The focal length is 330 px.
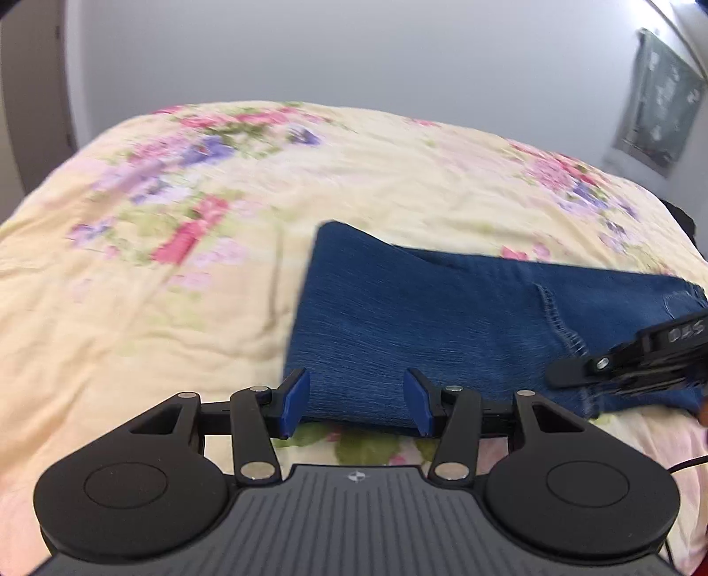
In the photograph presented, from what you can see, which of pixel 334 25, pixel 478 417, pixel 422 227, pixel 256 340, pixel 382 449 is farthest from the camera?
pixel 334 25

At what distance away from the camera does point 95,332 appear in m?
0.218

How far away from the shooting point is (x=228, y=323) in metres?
0.247

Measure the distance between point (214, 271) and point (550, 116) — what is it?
217.7cm

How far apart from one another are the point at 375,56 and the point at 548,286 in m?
1.703

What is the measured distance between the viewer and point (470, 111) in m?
1.630

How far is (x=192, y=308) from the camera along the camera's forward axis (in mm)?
248

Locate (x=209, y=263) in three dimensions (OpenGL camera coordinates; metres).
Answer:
(-0.136, 0.030, -0.285)

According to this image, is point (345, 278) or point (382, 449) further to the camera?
point (345, 278)

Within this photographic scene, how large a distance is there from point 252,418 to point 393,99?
193.7 centimetres

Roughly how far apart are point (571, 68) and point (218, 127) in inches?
80.77

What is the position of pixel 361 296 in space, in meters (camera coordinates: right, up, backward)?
(0.005, 0.000, -0.241)

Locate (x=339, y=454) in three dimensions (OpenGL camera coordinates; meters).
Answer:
(-0.010, -0.102, -0.194)

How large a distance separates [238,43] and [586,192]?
188.0 centimetres

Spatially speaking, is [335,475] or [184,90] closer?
[335,475]

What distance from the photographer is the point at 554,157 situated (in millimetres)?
768

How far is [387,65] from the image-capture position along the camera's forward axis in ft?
4.875

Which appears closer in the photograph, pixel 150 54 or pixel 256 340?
pixel 256 340

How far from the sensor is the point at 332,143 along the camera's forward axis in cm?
54.7

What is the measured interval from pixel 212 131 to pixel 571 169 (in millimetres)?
894

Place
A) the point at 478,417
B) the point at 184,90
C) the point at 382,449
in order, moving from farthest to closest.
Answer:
1. the point at 184,90
2. the point at 382,449
3. the point at 478,417

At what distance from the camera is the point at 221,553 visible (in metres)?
0.037

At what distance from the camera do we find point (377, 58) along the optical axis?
4.786 ft
